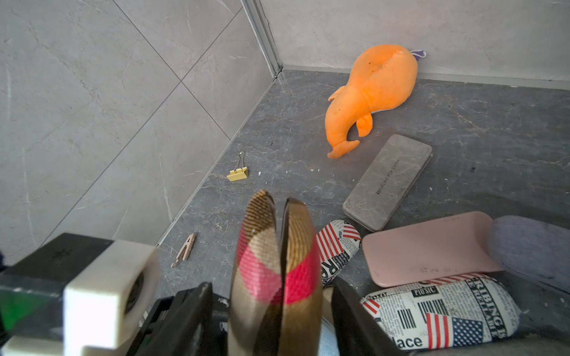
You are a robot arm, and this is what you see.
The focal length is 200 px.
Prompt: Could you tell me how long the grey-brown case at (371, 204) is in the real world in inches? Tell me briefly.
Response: I'd guess 6.5 in.

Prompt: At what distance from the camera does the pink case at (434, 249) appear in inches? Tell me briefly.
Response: Somewhere near 10.5 in.

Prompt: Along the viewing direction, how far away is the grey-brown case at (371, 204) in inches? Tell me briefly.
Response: I'd say 12.7 in.

